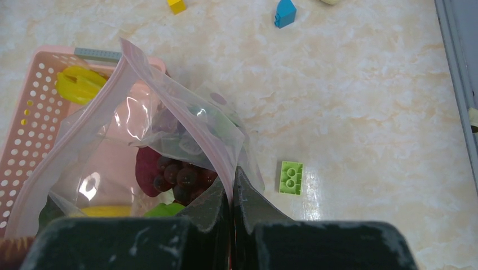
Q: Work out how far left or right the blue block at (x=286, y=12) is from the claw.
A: right 8.1cm
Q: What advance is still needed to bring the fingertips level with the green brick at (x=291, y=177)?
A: approx. 10.8cm
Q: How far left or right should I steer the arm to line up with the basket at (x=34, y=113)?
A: left 30.7cm
